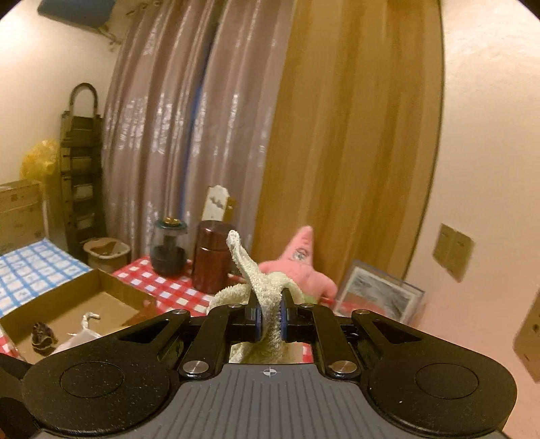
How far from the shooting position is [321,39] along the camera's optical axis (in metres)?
0.585

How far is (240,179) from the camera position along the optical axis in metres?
1.662

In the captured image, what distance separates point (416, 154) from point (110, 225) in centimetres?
243.9

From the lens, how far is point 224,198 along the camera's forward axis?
126.6 cm

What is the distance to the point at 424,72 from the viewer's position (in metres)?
0.536

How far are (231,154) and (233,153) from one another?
0.063ft

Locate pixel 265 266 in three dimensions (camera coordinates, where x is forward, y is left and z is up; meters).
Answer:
(0.679, 0.011, -0.091)

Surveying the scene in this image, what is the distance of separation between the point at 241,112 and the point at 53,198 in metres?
1.648

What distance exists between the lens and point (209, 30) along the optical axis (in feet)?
4.644

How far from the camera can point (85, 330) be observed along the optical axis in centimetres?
39.5

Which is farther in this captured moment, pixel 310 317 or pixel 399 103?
pixel 399 103

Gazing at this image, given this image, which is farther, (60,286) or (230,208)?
(230,208)

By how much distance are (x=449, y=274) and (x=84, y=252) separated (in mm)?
2372

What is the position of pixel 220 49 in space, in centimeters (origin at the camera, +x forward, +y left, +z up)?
(141.3, 34.2, 129.8)

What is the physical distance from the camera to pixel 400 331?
0.071m

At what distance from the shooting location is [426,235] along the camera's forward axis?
0.613m

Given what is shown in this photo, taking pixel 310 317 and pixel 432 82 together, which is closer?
pixel 310 317
